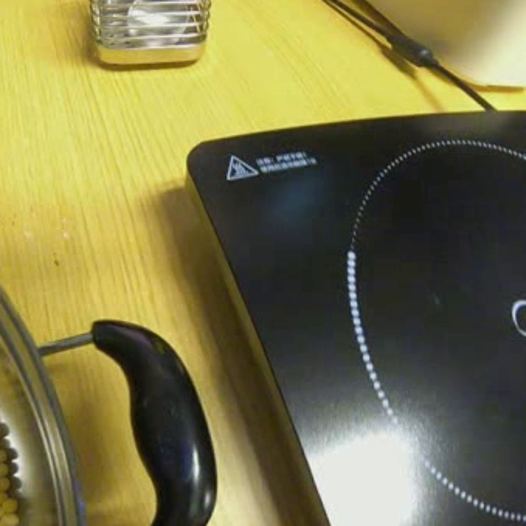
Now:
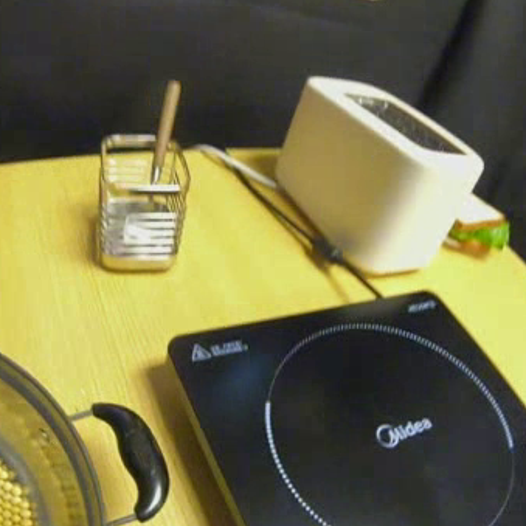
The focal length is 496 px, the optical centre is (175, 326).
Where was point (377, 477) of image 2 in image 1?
[502, 379]
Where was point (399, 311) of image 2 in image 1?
[520, 131]
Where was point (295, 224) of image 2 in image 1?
[366, 20]
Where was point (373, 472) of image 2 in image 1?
[494, 370]
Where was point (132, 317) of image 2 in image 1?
[140, 123]
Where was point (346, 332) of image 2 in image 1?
[454, 150]
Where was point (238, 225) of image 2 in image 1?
[287, 16]
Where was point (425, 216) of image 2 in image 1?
out of view
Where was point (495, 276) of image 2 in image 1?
out of view
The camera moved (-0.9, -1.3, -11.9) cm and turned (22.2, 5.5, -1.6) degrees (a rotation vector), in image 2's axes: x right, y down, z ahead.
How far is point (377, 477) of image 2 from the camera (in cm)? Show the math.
In image 1: (502, 379)
Lens distortion: too large to triangulate
Depth ~ 26.0 cm
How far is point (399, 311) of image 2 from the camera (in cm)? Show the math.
In image 1: (520, 131)
Lens distortion: too large to triangulate
Depth ~ 36.5 cm
